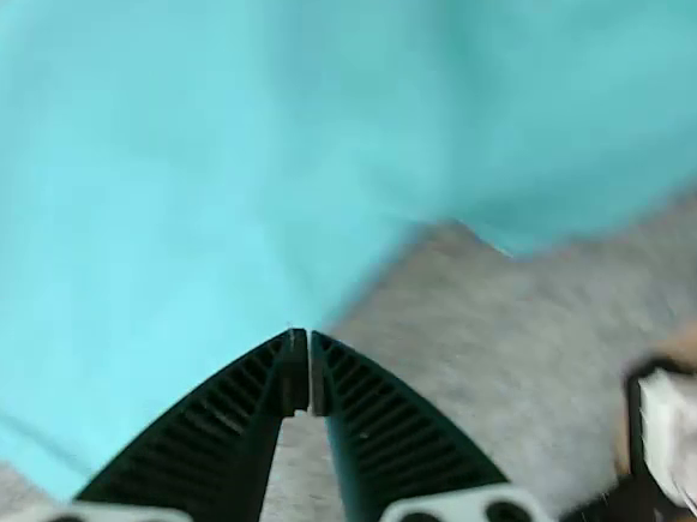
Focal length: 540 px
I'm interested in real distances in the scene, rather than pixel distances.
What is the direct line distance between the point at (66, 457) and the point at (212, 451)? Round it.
Looks like 7 inches.

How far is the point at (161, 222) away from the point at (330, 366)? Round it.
Looks like 4 inches.

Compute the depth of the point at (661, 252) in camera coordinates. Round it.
The point at (661, 252) sits about 8 inches away.

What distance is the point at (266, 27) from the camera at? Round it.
Roughly 6 inches from the viewpoint.

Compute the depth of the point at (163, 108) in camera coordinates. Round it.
It's roughly 7 inches from the lens.

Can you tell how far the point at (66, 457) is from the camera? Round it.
It's about 9 inches away.

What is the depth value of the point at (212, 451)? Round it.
That's 4 inches.

